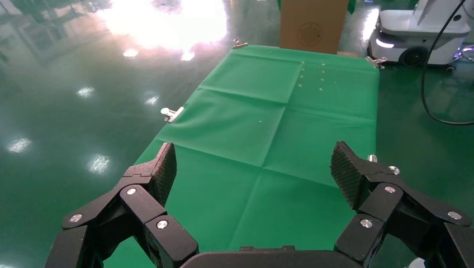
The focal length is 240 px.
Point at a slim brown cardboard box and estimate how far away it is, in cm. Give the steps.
Pixel: (311, 17)
Edge pixels: (280, 25), (342, 27)
Span in pixels = sqrt((342 - 280)**2 + (27 - 25)**2) = 62 px
Physical span ~ 37.1 cm
Distance from the camera = focal length * physical span / span in pixels = 240 * 37.1 / 62 = 143.6 cm
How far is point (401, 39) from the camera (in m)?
1.807
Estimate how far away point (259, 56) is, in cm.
99.4
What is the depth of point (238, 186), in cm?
59.1
